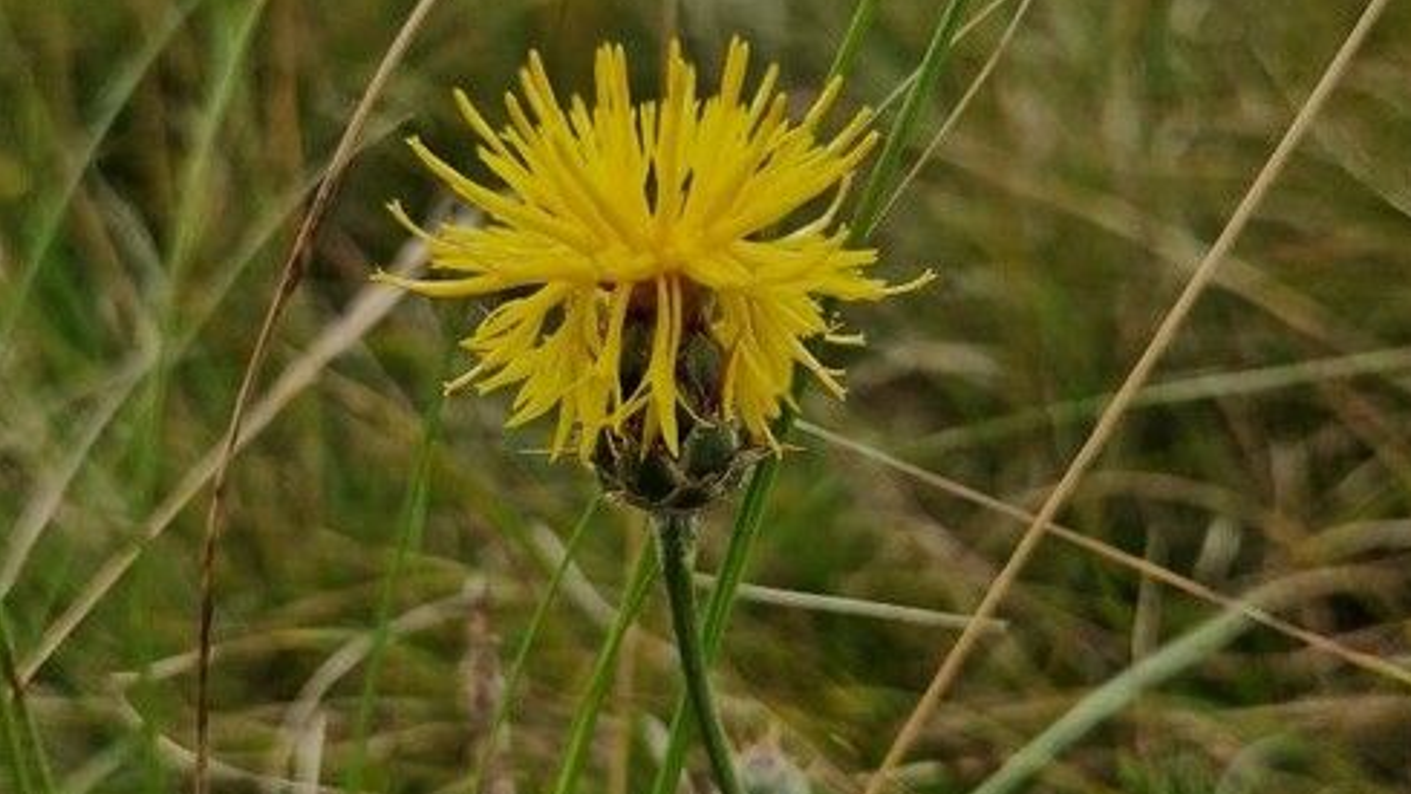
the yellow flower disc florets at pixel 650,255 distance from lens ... 288 mm
